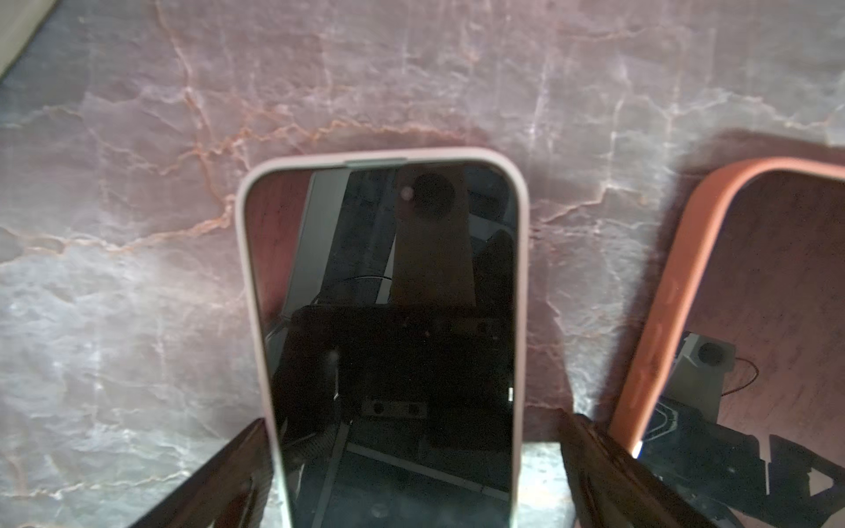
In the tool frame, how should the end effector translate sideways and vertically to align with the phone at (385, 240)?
left: 0.4 in; up: 2.2 in

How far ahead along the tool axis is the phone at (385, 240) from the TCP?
0.4 in

